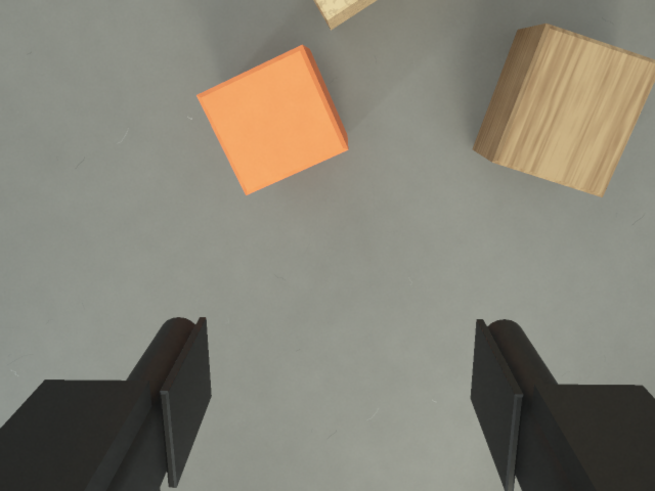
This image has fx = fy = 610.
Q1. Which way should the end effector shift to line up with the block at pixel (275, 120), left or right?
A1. left

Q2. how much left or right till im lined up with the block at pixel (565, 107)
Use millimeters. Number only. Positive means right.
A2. +74

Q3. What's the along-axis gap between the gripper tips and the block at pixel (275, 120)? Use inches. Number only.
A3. 2.1

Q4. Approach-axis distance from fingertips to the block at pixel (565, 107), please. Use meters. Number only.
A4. 0.065

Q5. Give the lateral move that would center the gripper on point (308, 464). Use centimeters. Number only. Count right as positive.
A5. -1.4

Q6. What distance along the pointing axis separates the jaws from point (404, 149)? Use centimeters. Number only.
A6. 10.1

